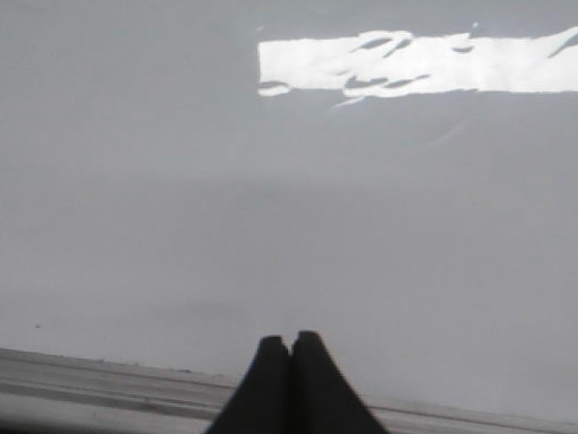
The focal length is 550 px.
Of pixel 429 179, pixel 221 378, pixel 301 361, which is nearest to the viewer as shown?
pixel 301 361

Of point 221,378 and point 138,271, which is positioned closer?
point 221,378

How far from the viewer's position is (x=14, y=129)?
0.179 metres

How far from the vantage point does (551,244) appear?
6.76 inches

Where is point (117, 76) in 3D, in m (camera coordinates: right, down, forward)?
(-0.054, -0.044, 0.177)

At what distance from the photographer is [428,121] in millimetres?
175

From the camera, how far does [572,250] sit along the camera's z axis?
0.562ft

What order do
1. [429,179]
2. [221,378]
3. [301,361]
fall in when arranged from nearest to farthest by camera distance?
[301,361], [221,378], [429,179]

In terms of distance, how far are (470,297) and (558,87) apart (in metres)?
0.071

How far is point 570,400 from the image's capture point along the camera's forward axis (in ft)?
0.527

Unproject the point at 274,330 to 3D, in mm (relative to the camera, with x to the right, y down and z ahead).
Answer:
(-4, 34, 167)

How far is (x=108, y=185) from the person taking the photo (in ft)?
0.583

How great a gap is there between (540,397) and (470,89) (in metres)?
0.095

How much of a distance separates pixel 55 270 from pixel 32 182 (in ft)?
0.096

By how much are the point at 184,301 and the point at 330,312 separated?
0.046 metres

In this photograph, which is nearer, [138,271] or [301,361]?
[301,361]

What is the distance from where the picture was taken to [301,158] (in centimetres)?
17.5

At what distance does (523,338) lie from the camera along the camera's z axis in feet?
0.545

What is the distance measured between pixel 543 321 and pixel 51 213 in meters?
0.157

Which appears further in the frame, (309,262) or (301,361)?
(309,262)

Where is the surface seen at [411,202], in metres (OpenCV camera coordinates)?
(0.039, -0.004, 0.174)

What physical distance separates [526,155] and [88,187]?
5.46 inches

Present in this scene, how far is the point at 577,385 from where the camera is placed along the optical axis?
6.39 inches
